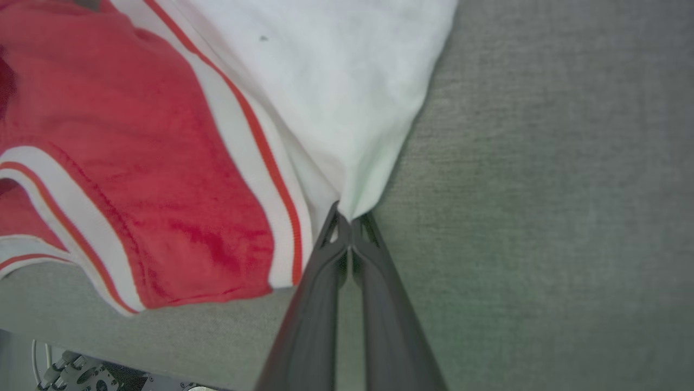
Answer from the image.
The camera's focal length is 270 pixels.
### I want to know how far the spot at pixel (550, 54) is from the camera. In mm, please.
90mm.

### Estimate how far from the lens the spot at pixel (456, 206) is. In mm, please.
103mm.

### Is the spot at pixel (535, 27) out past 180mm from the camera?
No.

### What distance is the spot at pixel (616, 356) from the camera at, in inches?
3.6in.

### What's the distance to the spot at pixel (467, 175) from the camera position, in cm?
10.1cm.

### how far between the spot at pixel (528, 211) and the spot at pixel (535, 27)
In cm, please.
6.6cm.

